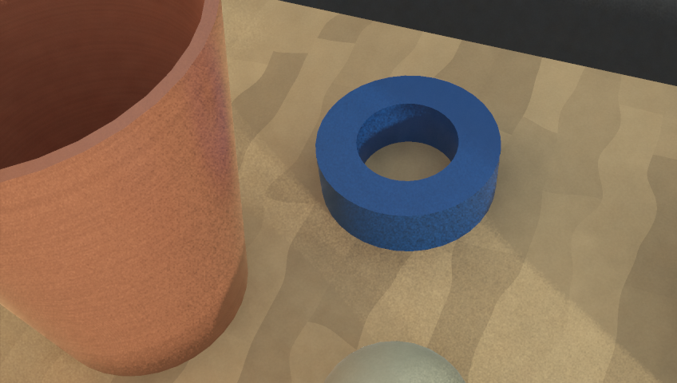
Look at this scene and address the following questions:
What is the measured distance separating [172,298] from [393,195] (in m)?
0.073

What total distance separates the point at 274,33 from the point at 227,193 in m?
0.134

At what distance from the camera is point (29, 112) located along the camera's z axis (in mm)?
214

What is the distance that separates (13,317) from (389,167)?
0.421 feet

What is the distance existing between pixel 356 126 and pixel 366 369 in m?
0.094

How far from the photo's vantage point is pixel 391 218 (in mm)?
224

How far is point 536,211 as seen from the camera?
0.795ft

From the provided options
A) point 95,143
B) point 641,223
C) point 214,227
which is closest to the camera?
point 95,143

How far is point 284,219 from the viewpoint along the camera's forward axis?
24.9 centimetres

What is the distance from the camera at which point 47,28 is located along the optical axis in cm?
20.2

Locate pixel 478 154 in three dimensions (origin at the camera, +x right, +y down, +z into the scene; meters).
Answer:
(0.043, -0.011, 0.234)

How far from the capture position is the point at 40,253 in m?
0.150

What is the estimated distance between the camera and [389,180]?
0.757ft

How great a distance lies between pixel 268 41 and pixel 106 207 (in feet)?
0.554

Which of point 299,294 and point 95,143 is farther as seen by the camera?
point 299,294

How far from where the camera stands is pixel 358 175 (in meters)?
0.233

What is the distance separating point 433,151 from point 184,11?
107 millimetres

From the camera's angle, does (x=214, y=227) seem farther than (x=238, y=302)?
No

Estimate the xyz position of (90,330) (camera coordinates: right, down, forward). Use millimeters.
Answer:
(-61, 34, 187)

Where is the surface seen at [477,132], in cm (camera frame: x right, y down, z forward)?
(4.3, -1.8, 23.9)

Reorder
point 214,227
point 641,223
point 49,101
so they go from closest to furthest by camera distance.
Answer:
point 214,227
point 49,101
point 641,223

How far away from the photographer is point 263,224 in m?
0.248
